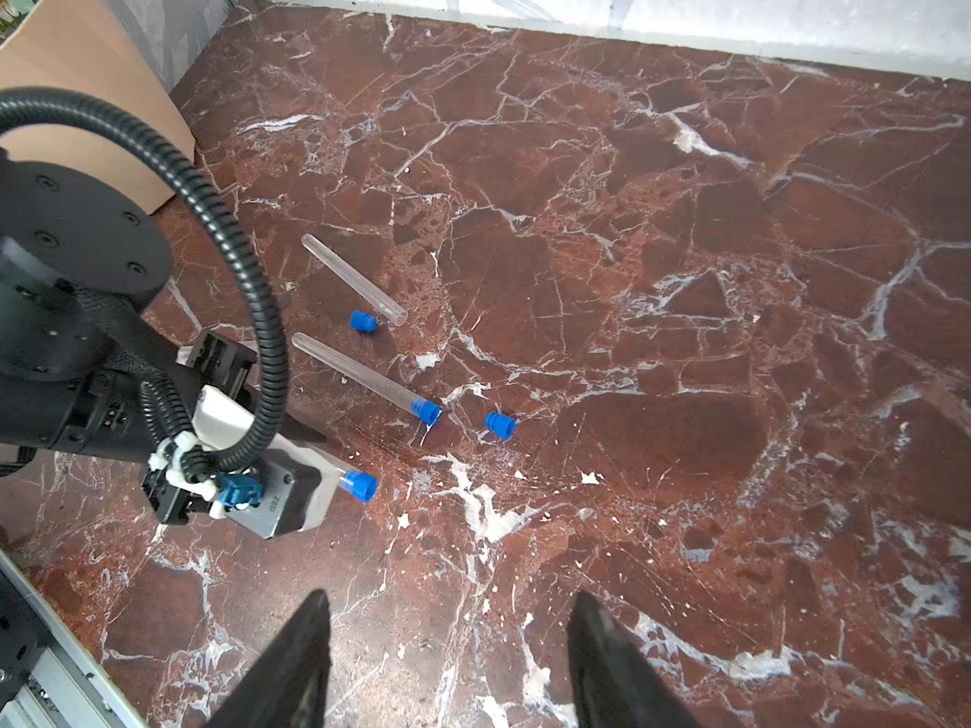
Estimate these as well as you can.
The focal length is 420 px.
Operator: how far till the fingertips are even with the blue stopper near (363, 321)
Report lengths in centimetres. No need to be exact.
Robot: 29
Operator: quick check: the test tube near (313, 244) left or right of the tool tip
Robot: left
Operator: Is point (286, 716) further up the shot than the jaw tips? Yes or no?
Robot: no
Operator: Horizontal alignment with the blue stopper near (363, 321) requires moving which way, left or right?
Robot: left
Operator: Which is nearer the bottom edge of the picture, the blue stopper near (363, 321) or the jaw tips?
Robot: the jaw tips
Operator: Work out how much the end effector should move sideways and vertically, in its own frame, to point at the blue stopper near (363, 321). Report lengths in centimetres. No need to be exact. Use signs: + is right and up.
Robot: -8, -4
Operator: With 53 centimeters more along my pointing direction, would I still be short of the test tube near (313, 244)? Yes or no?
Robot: no
